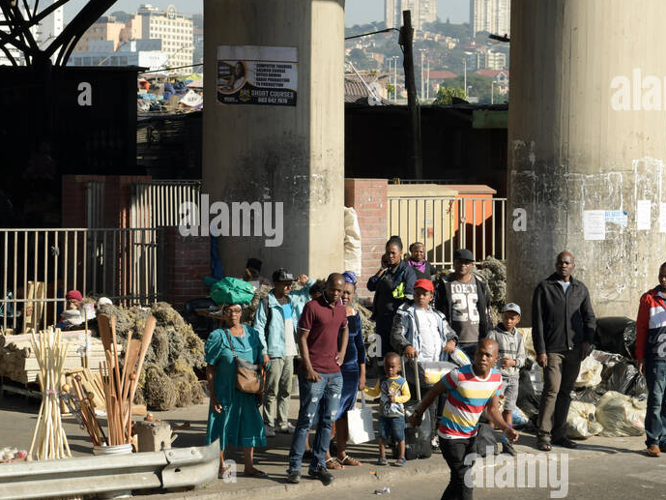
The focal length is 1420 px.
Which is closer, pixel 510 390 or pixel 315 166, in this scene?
pixel 510 390

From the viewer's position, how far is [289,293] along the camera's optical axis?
51.6ft

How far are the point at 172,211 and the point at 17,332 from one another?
19.9 ft

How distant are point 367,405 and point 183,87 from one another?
155 feet

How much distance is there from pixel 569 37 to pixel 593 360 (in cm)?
404

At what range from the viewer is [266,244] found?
20.0m

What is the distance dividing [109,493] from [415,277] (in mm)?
5555

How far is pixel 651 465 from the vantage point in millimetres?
13644

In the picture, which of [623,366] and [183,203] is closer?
[623,366]

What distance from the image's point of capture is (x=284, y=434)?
14935mm

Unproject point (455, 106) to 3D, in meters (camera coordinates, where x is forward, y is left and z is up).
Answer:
(42.01, -3.58, 4.19)

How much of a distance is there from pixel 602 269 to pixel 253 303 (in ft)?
14.4

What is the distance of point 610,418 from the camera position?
15144 millimetres

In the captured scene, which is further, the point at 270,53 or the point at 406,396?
the point at 270,53

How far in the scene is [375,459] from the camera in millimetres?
13645

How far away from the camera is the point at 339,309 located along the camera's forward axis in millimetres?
12782

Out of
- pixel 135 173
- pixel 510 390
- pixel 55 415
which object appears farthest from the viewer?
pixel 135 173

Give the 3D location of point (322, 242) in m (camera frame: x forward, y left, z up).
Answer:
(20.50, 0.16, 0.11)

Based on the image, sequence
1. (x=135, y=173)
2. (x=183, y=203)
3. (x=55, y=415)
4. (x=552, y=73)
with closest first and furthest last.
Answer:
(x=55, y=415)
(x=552, y=73)
(x=183, y=203)
(x=135, y=173)

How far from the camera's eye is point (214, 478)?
12.4 meters

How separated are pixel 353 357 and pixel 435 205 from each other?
10.4 metres

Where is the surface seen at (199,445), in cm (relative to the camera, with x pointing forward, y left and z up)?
(1429, 135, -198)

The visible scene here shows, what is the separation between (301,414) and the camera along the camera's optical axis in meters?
12.7
